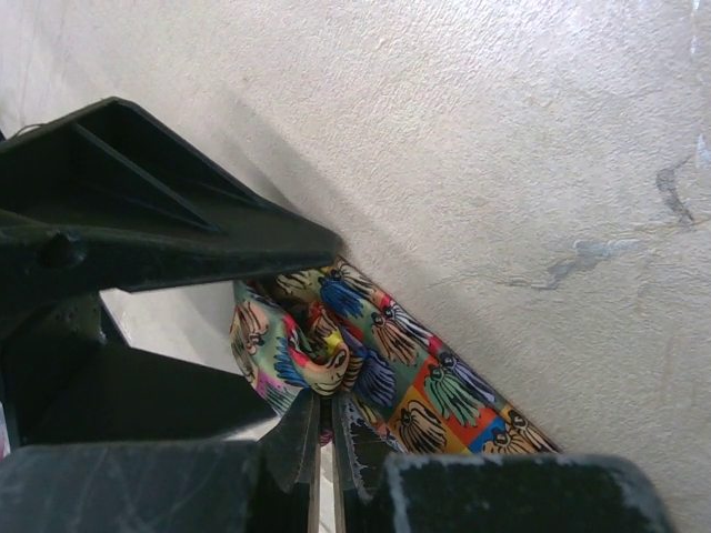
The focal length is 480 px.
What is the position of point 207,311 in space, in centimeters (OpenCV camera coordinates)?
(-7.1, 2.1, 22.6)

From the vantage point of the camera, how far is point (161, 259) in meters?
0.111

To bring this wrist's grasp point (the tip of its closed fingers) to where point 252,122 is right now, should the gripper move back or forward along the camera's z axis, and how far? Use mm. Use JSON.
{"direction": "forward", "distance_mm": 27}

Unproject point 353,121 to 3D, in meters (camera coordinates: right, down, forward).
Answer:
(-0.001, -0.043, 0.143)

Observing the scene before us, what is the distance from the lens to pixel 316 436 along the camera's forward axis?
0.112m

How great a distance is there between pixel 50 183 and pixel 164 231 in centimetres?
3.1

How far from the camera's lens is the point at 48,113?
12.17 inches

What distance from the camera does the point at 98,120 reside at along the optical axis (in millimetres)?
131

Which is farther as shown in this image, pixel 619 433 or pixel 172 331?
pixel 172 331

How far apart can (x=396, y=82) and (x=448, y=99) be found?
0.055ft

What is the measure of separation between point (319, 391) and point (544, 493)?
0.111 m

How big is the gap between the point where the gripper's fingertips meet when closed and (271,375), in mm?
19

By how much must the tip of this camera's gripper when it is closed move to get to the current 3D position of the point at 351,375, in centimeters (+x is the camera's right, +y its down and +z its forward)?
(0.7, -0.4, 0.3)

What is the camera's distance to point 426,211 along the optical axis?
0.133 m

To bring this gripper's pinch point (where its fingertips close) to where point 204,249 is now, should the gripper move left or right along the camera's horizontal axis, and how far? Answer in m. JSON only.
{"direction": "left", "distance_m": 0.029}

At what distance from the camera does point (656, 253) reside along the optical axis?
0.099 m

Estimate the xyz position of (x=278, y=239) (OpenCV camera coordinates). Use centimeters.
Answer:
(-2.2, -0.8, 13.8)

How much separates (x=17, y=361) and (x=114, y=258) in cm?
6.7

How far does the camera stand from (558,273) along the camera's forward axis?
113 mm

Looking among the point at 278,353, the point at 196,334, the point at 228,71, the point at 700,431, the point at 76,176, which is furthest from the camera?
the point at 196,334

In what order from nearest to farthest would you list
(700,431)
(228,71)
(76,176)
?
1. (700,431)
2. (76,176)
3. (228,71)

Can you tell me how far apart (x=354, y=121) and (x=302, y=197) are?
34mm

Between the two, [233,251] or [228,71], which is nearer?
[233,251]

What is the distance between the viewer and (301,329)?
15.1cm

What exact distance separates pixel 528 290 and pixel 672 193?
3.7 cm

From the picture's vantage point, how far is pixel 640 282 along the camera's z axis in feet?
0.336

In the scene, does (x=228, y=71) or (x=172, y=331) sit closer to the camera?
(x=228, y=71)
